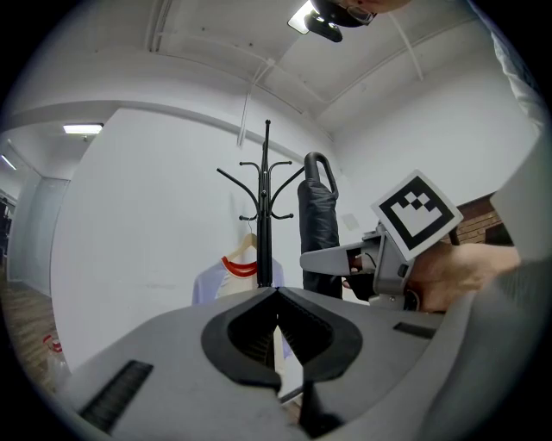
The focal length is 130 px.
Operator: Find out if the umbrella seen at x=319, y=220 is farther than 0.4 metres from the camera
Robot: no
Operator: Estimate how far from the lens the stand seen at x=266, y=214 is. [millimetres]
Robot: 489 millimetres
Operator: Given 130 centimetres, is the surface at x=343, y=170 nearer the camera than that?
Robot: no
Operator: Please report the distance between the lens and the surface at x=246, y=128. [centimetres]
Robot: 94.2 centimetres
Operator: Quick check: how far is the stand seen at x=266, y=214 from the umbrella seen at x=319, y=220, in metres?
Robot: 0.312 metres
